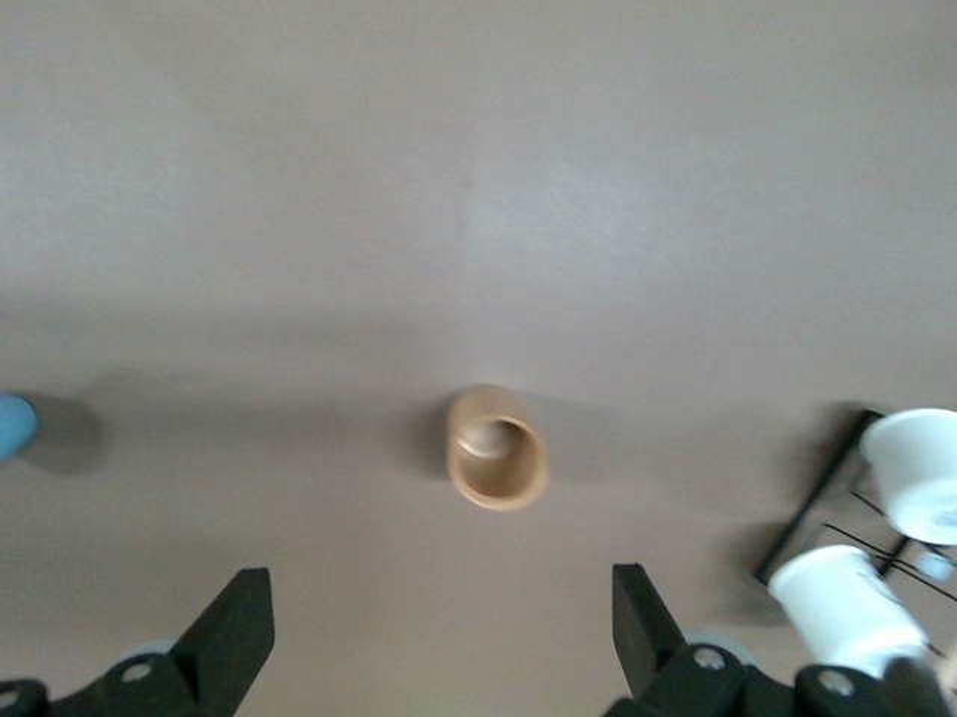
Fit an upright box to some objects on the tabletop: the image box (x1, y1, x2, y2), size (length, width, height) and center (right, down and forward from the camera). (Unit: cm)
- brown cup: [447, 385, 550, 511]; [8.9, 8.0, 11.8]; [1.4, 7.5, 53.6] cm

